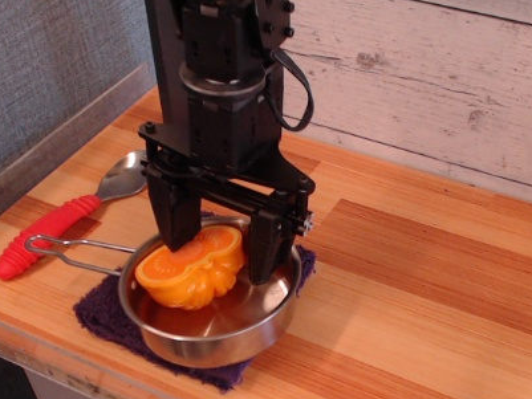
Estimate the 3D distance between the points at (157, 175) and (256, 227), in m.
0.06
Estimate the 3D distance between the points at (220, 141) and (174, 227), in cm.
7.3
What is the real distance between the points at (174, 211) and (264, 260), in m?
0.06
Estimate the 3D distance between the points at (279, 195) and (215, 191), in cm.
3.8
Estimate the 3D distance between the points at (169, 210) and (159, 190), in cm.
1.2
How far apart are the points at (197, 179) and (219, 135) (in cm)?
4.1
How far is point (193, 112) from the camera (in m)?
0.39
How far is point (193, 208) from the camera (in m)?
0.45
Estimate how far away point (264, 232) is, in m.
0.40
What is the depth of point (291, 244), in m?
0.43
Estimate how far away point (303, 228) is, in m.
0.41
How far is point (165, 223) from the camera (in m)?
0.44
